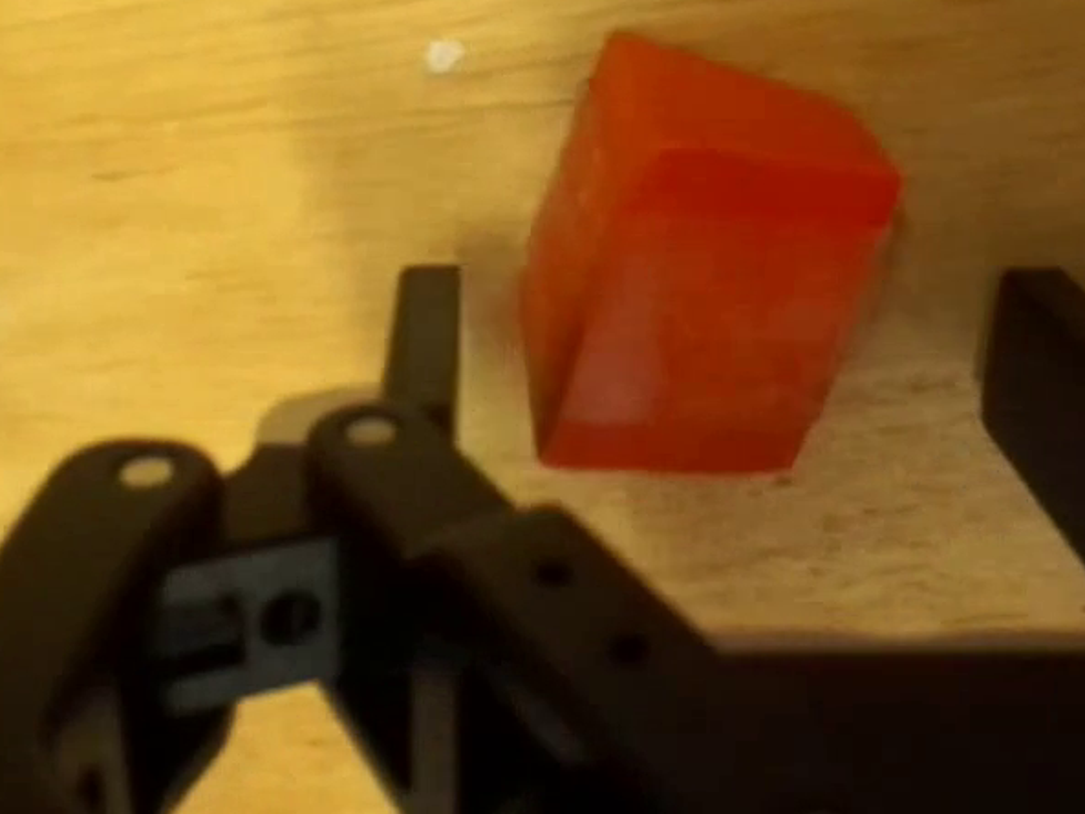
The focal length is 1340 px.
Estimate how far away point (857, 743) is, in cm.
8.3
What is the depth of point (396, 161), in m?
0.178
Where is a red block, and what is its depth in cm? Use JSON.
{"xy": [725, 187], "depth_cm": 13.4}
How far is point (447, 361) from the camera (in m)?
0.137
